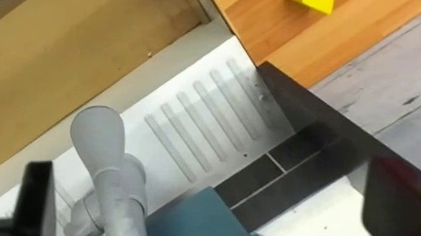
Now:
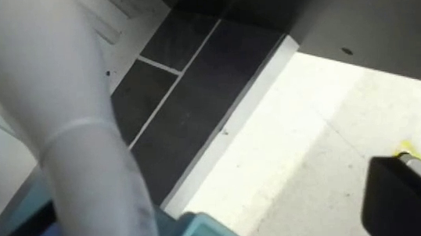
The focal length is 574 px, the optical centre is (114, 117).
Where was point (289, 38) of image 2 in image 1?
[345, 178]
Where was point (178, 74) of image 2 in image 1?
[284, 171]
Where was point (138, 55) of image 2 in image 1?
[267, 152]
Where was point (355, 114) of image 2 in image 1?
out of view
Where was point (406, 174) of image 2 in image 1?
on the gripper
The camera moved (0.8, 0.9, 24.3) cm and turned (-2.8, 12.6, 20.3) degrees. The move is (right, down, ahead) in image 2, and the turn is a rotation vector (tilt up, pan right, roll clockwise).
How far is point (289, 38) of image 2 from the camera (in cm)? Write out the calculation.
In image 1: (345, 178)
Lens distortion: small
Without the rotation = (345, 178) rotated by (2.8, -12.6, -20.3) degrees = (212, 90)
Disparity in x = 212 - 289 = -77 px
Pixels from centre = 212 - 114 = 98 px
Depth = (focal length * move right - pixels from centre * move ahead) / disparity = (574 * 0.8 - 98 * 24.3) / (-77) = (459.2 - 2381.4) / (-77) = -1922.2 / (-77) = 25.0 cm
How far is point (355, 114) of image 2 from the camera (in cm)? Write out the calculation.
In image 1: out of view, so can't triangulate
Depth: about 42.2 cm
